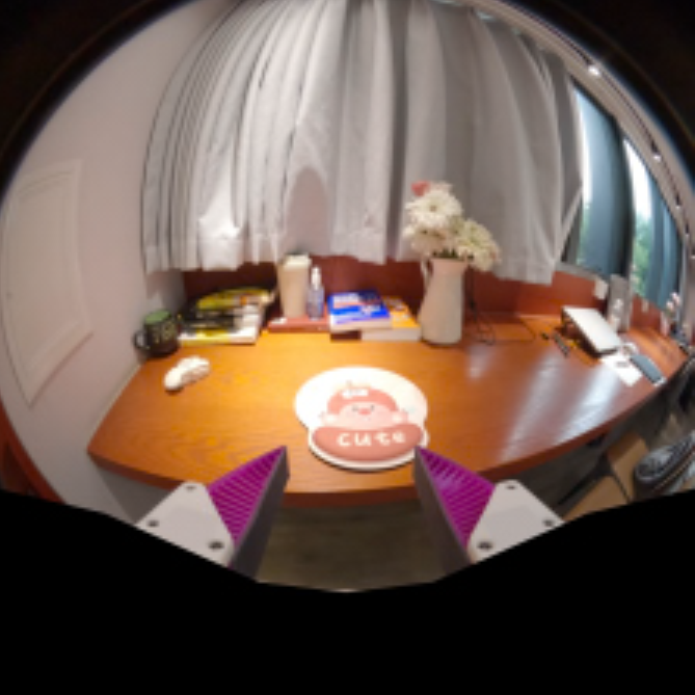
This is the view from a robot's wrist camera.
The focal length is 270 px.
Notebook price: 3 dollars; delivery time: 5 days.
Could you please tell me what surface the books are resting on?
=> They are resting on a brown wooden desk.
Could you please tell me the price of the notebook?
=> The notebook costs 3 dollars.
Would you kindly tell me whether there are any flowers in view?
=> Yes, there are.
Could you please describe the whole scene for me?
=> A curved wooden desk stands in front of a light grey curtain, with a window off to the right. On it are a dark mug, some books, a tumbler, a small bottle, a white vase of flowers and a mat with a pink cartoon design. Two purple gripper fingers reach in from the bottom of the view.
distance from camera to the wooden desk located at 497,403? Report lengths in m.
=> 0.462 metres
